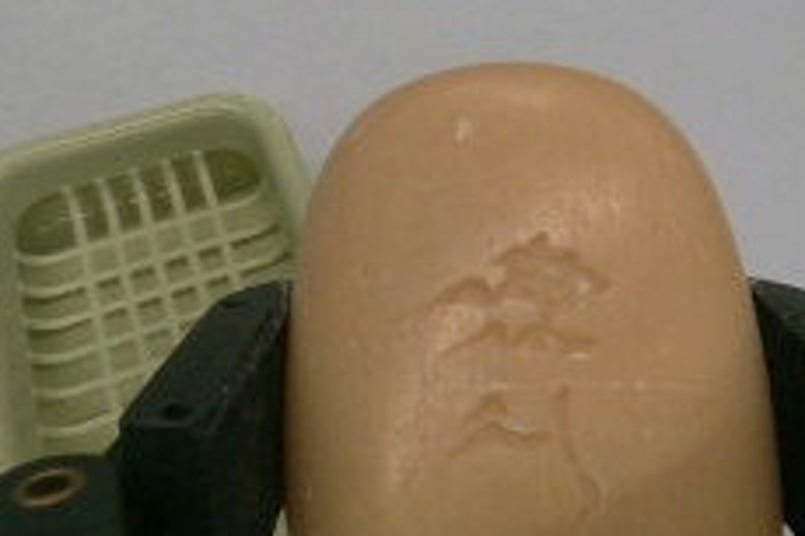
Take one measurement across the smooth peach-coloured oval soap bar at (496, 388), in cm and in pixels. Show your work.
Actual size ≈ 5.2 cm
Edges: (288, 388), (764, 388)
Apparent size = 764 − 288 = 476 px
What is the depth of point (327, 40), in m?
0.259
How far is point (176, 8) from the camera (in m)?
0.264
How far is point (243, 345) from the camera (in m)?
0.080
